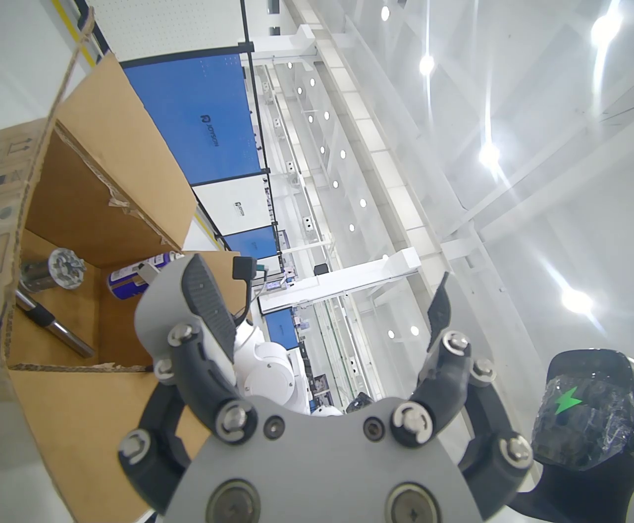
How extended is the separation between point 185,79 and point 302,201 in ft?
17.459

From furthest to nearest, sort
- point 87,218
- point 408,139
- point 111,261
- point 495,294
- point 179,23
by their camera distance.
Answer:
1. point 408,139
2. point 495,294
3. point 179,23
4. point 111,261
5. point 87,218

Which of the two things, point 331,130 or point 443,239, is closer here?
point 443,239

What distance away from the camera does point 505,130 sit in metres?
3.381

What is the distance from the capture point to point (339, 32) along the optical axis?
18.849 feet

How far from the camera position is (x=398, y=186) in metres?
5.203

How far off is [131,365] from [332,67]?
24.270ft

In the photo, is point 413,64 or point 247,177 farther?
point 413,64

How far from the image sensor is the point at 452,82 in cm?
380.1

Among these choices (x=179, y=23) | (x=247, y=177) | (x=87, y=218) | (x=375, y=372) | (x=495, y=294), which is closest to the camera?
(x=87, y=218)

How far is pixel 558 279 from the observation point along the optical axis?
3.204 meters

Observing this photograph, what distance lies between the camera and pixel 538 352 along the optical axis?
12.038 feet

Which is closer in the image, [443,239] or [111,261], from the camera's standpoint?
[111,261]

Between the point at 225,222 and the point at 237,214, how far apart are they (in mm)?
289

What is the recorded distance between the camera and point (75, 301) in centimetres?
36.3

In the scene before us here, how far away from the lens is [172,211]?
0.429 meters

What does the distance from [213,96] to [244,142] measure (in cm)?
57.5

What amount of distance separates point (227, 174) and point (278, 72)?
678.6 centimetres

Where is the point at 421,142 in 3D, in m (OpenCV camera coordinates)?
(1.965, -2.389, 4.703)

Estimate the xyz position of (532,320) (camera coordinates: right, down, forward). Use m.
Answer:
(3.362, 0.962, 3.653)

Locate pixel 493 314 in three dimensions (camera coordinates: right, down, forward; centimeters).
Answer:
(310.2, 97.2, 424.2)

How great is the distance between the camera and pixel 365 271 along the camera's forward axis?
5635mm

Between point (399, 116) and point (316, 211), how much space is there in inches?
131.10
